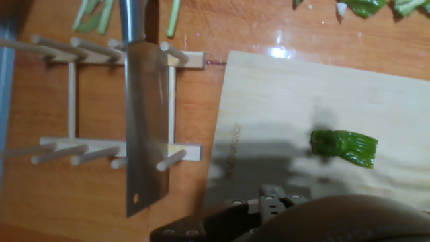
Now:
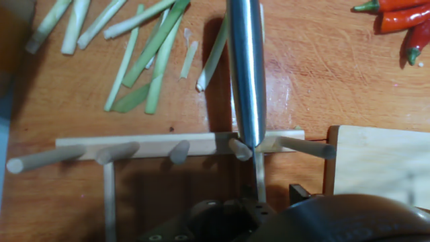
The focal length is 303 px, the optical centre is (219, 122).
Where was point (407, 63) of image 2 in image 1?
[297, 5]
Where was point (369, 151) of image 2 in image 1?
[252, 71]
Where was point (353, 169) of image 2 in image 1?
[237, 84]
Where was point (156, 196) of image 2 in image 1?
[104, 92]
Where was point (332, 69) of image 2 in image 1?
[236, 8]
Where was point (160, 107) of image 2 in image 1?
[109, 30]
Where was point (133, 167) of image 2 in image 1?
[89, 71]
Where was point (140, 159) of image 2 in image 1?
[94, 66]
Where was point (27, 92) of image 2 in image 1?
[28, 15]
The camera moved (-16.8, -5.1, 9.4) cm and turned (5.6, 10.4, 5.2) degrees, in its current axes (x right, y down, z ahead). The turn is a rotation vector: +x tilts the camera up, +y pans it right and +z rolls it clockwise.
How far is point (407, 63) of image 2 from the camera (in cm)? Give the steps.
Same point in image 1: (297, 5)
Lens distortion: small
With the camera's turn undone = (297, 5) rotated by (-5.6, -10.4, -5.2) degrees = (230, 37)
Parallax in x = 230 - 407 = -177 px
Pixels from centre = 230 - 219 = 11 px
Depth = (focal length * move right - pixels from centre * move ahead) / parallax = (303 * (-16.8) - 11 * 9.4) / (-177) = (-5090.4 - 103.4) / (-177) = -5193.8 / (-177) = 29.3 cm
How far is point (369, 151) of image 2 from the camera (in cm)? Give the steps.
Same point in image 1: (252, 71)
Lens distortion: small
With the camera's turn undone = (252, 71) rotated by (-5.6, -10.4, -5.2) degrees = (193, 101)
Parallax in x = 193 - 369 = -176 px
Pixels from centre = 193 - 219 = -26 px
Depth = (focal length * move right - pixels from centre * move ahead) / parallax = (303 * (-16.8) - (-26) * 9.4) / (-176) = (-5090.4 - (-244.4)) / (-176) = -4846 / (-176) = 27.5 cm
